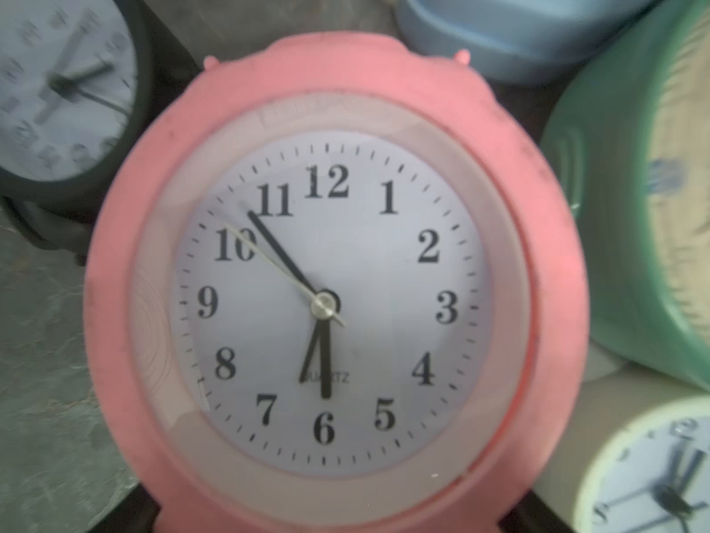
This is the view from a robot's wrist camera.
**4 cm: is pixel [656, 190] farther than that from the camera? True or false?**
True.

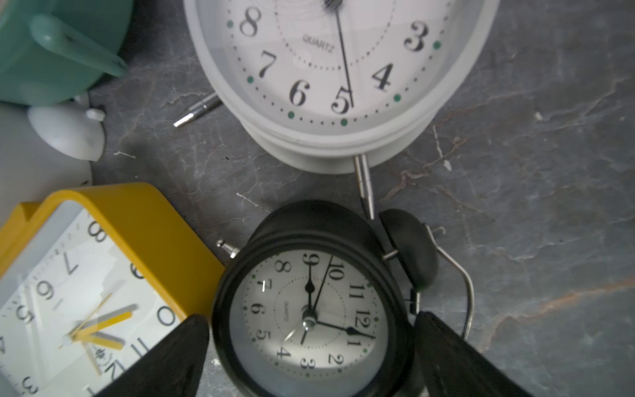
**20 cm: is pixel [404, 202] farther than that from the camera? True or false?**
False.

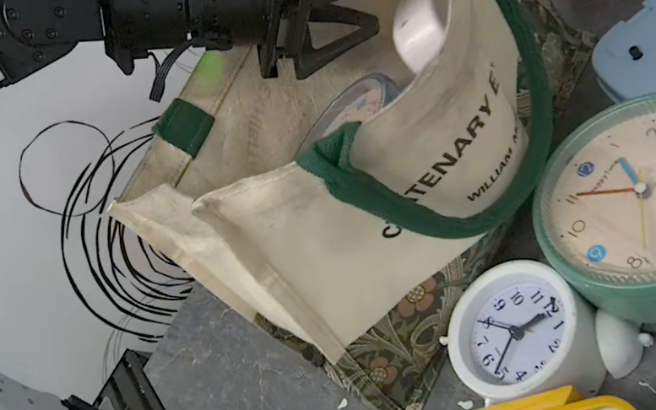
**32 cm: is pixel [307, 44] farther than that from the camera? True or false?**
True.

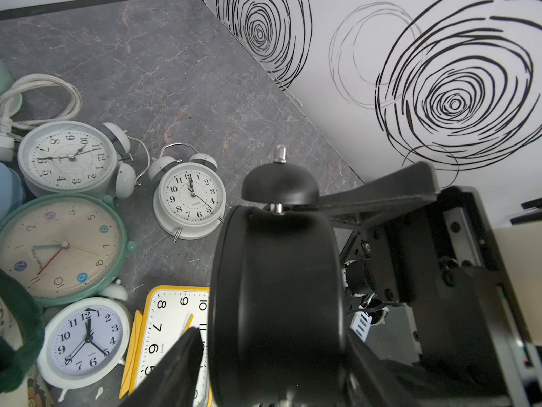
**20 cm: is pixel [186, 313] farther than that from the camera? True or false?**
True.

